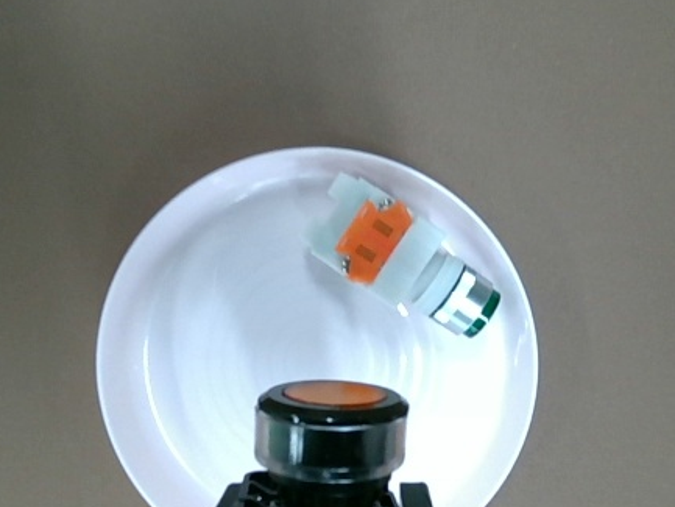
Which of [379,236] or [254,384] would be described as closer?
[379,236]

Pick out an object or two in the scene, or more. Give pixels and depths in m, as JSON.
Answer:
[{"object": "plate", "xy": [175, 370], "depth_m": 0.265}, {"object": "orange switch", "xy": [329, 432], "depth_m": 0.120}]

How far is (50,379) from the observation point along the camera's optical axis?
270 mm

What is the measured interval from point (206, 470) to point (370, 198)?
14.0 centimetres

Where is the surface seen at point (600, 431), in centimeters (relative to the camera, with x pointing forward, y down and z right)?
(26.6, 8.2, 12.1)

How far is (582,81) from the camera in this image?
0.856ft

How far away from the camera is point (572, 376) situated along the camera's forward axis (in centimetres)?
26.5

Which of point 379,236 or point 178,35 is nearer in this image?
point 379,236

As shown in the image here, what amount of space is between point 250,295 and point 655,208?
0.183 metres

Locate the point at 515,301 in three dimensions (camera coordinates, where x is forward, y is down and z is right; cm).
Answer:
(25.1, 2.0, 7.5)

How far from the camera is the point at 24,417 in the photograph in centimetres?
27.1

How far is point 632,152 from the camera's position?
0.261m

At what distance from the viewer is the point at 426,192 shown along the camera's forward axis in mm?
248

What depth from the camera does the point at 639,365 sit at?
265 mm

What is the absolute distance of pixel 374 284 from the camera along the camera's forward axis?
23.8cm

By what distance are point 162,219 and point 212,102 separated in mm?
55

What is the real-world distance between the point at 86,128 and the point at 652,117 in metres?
0.245
